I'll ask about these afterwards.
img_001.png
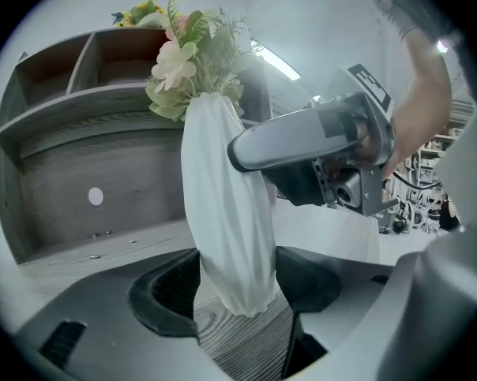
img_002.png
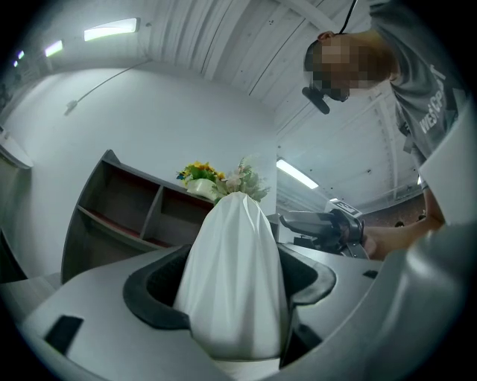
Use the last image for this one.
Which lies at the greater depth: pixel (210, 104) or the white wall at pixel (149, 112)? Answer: pixel (210, 104)
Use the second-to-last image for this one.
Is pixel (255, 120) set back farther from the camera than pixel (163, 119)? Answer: yep
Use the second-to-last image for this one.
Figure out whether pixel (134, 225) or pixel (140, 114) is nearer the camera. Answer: pixel (140, 114)
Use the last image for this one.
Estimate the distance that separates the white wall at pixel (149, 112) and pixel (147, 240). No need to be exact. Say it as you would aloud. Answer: seventy-nine centimetres
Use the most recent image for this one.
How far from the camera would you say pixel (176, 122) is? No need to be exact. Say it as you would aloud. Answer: sixty-two centimetres
